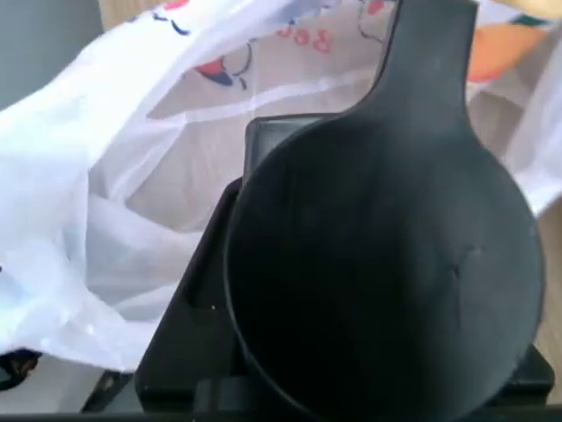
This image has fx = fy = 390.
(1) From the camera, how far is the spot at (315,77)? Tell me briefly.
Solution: 0.275 m, roughly.
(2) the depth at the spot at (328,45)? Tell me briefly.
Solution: Close to 0.276 m.
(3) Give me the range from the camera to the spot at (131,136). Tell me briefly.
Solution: About 0.258 m.
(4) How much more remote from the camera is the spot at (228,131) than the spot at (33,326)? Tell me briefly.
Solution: About 0.134 m further away.
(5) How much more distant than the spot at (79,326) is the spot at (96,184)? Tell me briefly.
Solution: Something like 0.106 m.
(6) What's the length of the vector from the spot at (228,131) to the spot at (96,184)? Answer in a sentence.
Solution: It's about 0.094 m.
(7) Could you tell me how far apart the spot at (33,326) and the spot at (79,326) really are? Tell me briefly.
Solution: Approximately 0.016 m.
